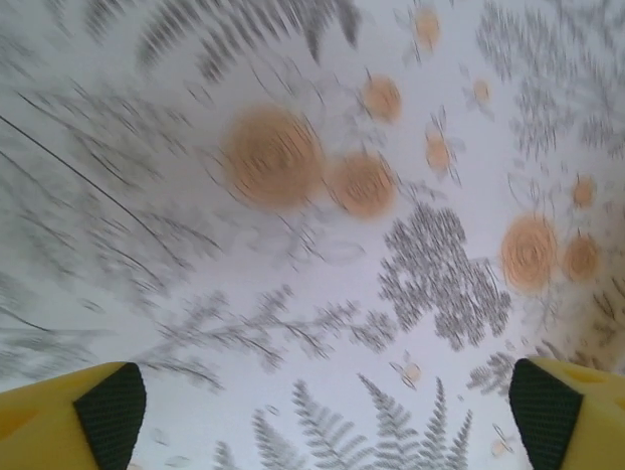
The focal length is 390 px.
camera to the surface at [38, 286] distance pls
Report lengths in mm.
130 mm.
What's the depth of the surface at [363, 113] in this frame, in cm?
I'd say 17.0 cm.
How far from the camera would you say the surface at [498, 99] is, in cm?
Around 19.7 cm.
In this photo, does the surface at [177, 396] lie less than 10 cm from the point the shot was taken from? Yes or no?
No.
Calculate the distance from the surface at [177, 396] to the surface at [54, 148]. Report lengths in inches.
Around 3.8 in.
